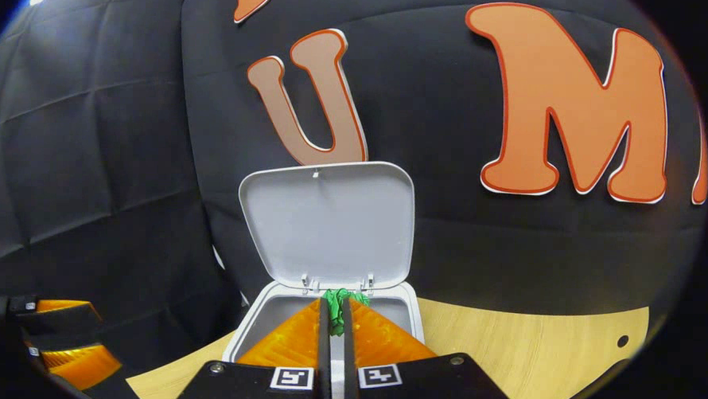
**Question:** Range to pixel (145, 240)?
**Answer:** roughly 541 millimeters

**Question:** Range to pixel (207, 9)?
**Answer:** roughly 422 millimeters

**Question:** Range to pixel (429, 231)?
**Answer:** roughly 456 millimeters

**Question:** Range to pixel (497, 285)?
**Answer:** roughly 433 millimeters

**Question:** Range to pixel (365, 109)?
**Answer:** roughly 396 millimeters

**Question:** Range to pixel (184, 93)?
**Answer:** roughly 585 millimeters

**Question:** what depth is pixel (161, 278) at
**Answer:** roughly 582 millimeters

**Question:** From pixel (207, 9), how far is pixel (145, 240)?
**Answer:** roughly 765 millimeters

